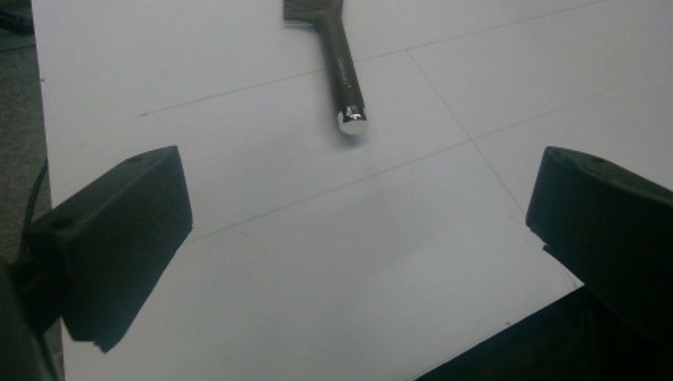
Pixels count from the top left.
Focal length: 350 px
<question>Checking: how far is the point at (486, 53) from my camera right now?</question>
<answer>roughly 27.9 centimetres</answer>
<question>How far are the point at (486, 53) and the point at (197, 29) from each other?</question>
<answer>roughly 22.7 centimetres</answer>
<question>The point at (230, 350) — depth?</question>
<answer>roughly 16.2 centimetres</answer>
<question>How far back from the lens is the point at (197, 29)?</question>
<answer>roughly 25.7 centimetres</answer>
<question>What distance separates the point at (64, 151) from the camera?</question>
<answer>roughly 20.0 centimetres</answer>
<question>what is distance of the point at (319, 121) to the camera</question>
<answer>roughly 23.0 centimetres</answer>
